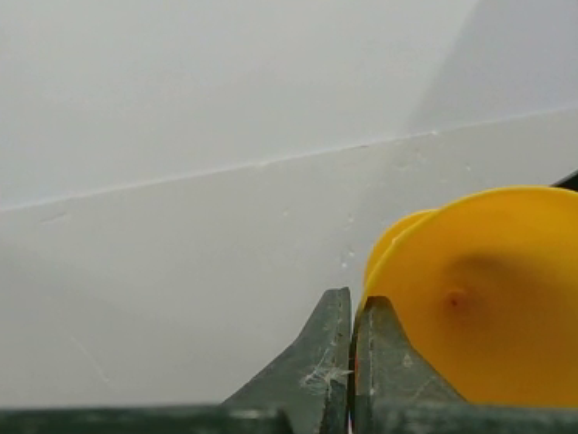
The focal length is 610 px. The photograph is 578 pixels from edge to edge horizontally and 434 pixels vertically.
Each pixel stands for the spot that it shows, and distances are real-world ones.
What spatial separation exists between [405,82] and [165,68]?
0.27 metres

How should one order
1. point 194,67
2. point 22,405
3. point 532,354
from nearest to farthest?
1. point 532,354
2. point 22,405
3. point 194,67

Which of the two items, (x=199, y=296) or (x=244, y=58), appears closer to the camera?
(x=199, y=296)

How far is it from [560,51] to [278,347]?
539 millimetres

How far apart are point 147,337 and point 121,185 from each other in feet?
0.47

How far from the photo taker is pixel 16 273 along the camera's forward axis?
21.85 inches

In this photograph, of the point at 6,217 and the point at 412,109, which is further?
the point at 412,109

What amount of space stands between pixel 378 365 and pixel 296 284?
0.54 meters

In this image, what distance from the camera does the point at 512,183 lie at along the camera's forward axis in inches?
28.50

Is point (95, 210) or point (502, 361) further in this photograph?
point (95, 210)

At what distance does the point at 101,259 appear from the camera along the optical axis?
0.58 m

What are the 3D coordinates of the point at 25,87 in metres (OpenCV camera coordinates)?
(-0.236, -0.116, 0.581)

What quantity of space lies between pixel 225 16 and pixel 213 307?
0.985 ft

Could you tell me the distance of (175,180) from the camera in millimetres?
609

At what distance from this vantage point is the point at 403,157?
0.69 meters

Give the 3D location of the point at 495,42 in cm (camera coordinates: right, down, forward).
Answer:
(26.1, -22.1, 74.8)

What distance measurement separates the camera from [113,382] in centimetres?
56.5

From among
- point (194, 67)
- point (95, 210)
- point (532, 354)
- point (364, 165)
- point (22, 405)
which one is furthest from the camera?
point (364, 165)

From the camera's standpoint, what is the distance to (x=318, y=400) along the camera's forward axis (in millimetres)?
80

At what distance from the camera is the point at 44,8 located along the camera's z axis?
0.60m

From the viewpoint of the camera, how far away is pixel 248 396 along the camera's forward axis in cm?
8.3

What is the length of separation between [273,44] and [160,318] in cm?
30.7

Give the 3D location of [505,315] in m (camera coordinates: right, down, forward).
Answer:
(0.063, 0.029, 0.169)
